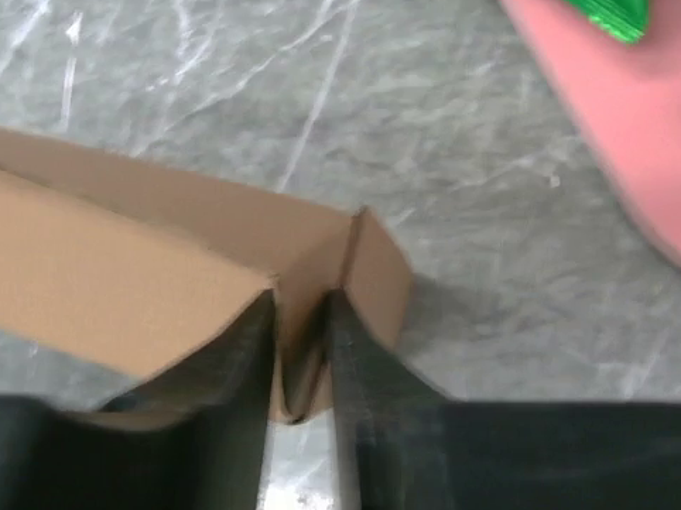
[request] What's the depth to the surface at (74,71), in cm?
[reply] 40.8
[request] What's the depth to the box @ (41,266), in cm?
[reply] 16.4
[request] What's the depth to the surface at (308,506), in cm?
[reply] 32.1
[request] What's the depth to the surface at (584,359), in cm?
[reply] 30.8
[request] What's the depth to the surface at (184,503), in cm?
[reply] 6.7
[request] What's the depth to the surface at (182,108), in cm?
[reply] 38.4
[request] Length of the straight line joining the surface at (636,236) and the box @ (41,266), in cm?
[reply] 29.6
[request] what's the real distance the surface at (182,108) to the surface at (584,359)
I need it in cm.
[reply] 30.1
